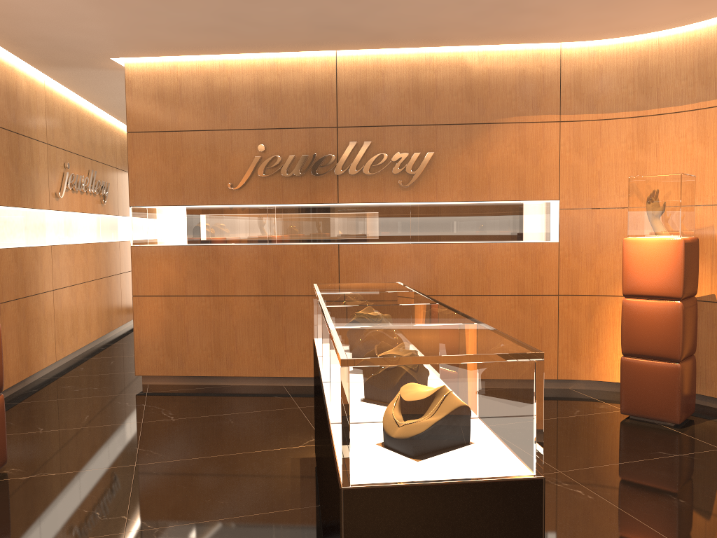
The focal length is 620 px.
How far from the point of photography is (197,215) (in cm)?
629

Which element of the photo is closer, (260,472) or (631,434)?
(260,472)

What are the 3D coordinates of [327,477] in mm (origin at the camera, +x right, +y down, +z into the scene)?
(-127, 849, 2530)

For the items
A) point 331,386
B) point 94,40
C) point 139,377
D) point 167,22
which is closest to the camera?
point 331,386

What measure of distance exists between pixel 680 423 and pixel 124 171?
29.0 ft

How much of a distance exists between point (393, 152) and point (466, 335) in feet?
13.7

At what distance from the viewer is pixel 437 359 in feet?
5.87

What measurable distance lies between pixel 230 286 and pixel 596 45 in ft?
13.9

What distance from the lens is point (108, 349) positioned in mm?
8423

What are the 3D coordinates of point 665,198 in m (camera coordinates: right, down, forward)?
(2.41, -0.55, 4.87)

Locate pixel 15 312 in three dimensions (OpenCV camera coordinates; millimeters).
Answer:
(-3403, 428, 6165)

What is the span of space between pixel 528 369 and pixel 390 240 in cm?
436

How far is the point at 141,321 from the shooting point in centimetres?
640

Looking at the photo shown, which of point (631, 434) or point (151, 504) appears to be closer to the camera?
point (151, 504)

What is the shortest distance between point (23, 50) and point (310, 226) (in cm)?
316

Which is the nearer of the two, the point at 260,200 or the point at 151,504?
the point at 151,504

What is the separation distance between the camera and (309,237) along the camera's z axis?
6207 millimetres

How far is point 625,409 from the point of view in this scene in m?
5.13

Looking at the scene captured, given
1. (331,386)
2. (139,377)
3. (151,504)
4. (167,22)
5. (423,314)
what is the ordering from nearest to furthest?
(331,386)
(423,314)
(151,504)
(167,22)
(139,377)

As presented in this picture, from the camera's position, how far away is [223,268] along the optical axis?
6294mm

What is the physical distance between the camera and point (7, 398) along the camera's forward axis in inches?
235

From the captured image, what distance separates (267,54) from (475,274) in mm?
2983

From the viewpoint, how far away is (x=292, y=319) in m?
6.27
